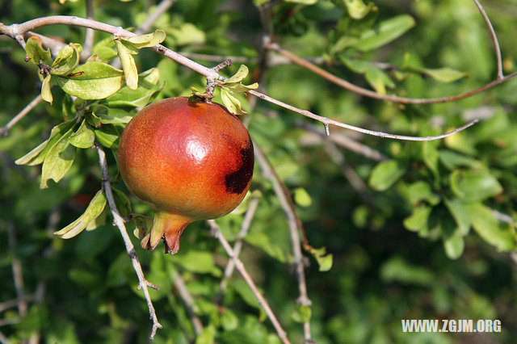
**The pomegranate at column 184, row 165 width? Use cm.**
7.4cm.

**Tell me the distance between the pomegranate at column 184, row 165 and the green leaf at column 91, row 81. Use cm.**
8.8cm.

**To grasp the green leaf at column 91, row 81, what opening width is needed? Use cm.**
2.1cm.

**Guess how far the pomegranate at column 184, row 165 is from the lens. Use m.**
0.427m.

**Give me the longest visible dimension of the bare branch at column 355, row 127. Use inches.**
5.0in.

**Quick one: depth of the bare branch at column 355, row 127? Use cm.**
43.6cm.

